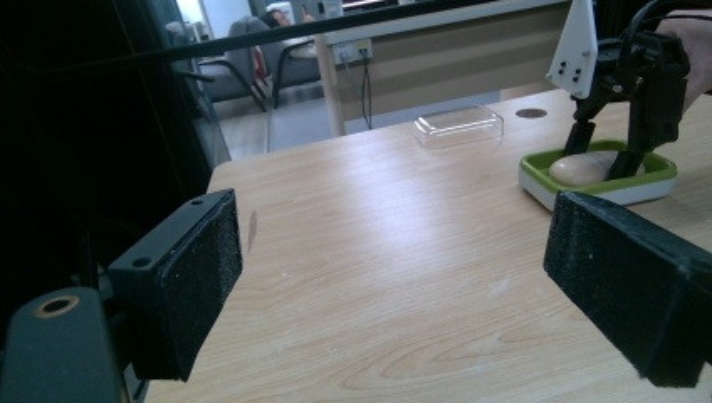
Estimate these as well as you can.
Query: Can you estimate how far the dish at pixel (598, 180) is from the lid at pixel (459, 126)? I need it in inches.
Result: roughly 9.7 inches
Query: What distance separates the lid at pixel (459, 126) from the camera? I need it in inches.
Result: Around 22.5 inches.
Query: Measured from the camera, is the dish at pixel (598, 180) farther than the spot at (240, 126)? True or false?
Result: false
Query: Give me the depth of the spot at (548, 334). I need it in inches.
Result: Roughly 10.2 inches.
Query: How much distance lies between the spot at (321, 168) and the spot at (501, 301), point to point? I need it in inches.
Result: Somewhere around 13.5 inches.
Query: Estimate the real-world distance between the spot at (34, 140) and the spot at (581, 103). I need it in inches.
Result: Roughly 58.6 inches.
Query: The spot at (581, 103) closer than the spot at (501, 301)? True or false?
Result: false
